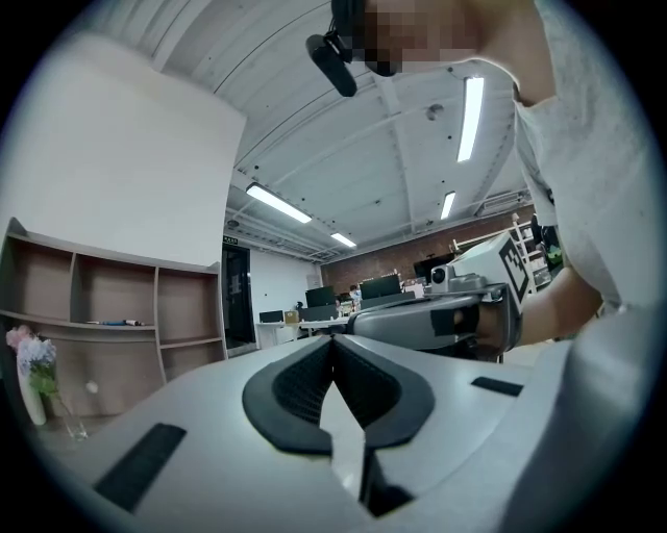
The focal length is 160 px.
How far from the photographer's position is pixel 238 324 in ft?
10.251

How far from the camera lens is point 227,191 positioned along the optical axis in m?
0.819

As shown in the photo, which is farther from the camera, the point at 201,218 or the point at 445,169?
the point at 445,169

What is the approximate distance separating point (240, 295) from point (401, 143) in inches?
158.02

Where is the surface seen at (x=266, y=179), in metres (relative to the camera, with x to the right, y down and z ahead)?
(-0.917, -1.186, 1.920)

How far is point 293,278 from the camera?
4.479 meters

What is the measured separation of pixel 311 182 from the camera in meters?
2.178

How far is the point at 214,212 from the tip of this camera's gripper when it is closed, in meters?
0.964

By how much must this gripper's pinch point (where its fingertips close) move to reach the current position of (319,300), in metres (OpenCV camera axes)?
(-0.240, 0.560, 2.575)

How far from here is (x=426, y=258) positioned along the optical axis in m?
4.096

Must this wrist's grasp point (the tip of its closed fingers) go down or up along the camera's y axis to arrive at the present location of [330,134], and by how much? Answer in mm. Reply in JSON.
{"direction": "up", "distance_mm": 1510}

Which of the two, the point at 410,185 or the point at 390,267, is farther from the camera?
the point at 390,267

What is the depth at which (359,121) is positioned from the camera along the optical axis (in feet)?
4.327

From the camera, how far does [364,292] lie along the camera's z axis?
2.325m

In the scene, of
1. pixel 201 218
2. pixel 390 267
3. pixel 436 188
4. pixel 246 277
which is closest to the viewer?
pixel 201 218

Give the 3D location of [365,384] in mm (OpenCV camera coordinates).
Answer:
(18, 67, 75)

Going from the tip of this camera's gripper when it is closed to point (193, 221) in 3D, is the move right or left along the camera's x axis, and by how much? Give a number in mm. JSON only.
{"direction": "left", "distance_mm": 695}

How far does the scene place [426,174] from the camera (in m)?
2.255

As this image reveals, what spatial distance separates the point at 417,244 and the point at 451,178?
217.4cm

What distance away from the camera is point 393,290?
6.931 feet

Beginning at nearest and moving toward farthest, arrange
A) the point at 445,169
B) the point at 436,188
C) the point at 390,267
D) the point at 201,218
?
the point at 201,218
the point at 445,169
the point at 436,188
the point at 390,267

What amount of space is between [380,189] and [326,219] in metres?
1.276

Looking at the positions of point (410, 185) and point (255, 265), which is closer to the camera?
point (410, 185)

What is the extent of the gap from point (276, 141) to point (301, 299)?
3.901m

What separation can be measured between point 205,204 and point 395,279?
220.4cm

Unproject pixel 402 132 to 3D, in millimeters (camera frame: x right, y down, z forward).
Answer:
(775, -1472, 1348)

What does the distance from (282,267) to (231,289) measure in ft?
4.860
